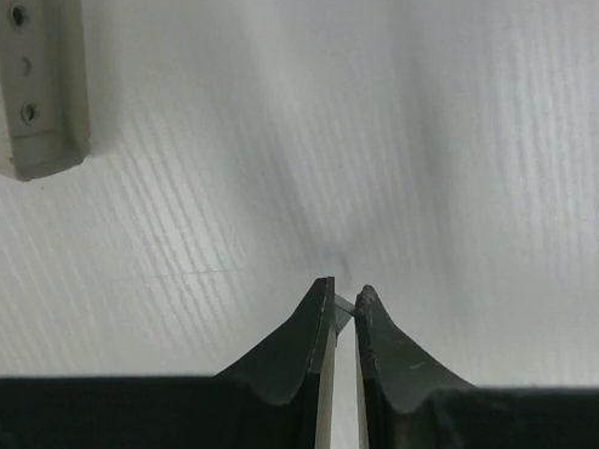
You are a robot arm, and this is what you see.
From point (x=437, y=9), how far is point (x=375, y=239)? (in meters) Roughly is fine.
The 3D distance between point (x=437, y=9) and point (x=375, y=239) comes to 0.07 meters.
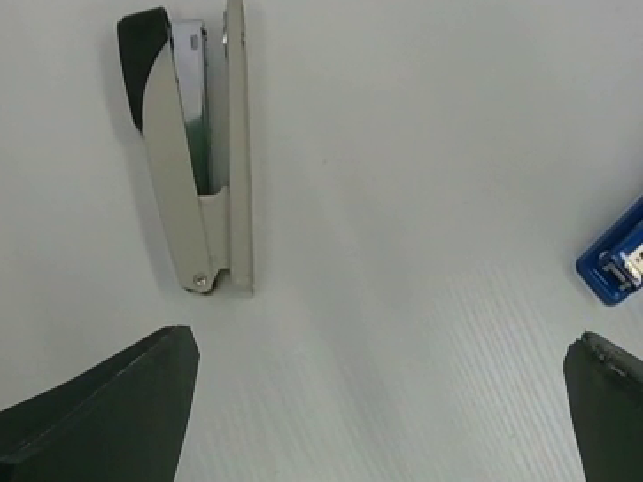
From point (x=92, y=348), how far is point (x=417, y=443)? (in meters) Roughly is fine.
The 3D distance between point (x=92, y=348) and point (x=417, y=443) comes to 0.17 meters.
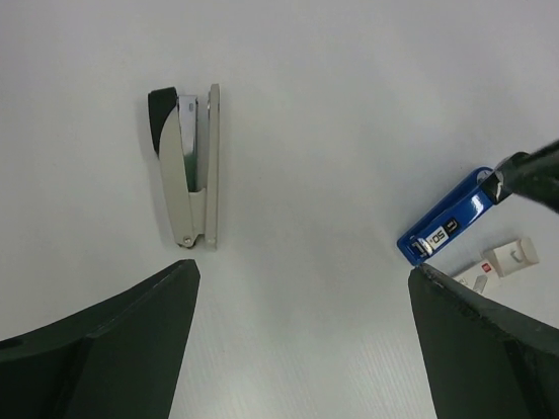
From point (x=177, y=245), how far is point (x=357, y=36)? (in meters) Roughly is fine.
The 3D distance between point (x=177, y=245) and point (x=357, y=36) comes to 0.31 meters.
